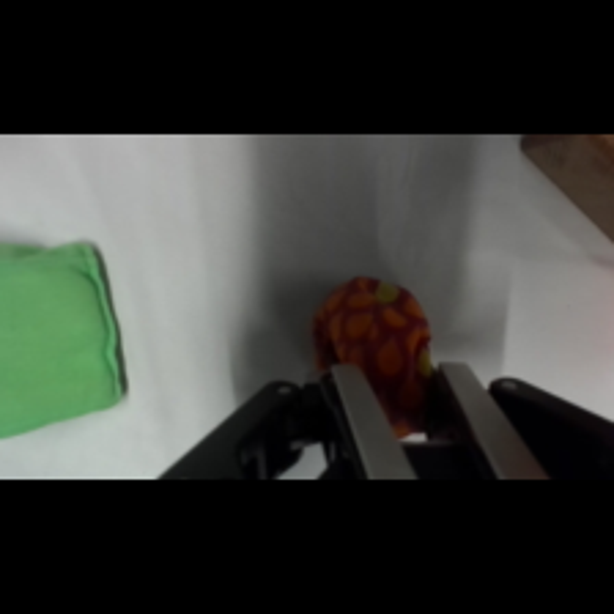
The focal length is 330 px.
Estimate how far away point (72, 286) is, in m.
0.150
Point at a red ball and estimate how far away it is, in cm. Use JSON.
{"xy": [374, 335], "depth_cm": 12.2}
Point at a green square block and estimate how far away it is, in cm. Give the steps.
Pixel: (53, 338)
Edges: (64, 245), (64, 418)
Apparent span = 418 - 245 = 173 px
Physical span ≈ 8.1 cm
Distance = focal length × physical span / apparent span = 330 × 8.1 / 173 = 15.5 cm
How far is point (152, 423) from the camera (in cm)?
18.3
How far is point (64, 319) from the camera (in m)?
0.150
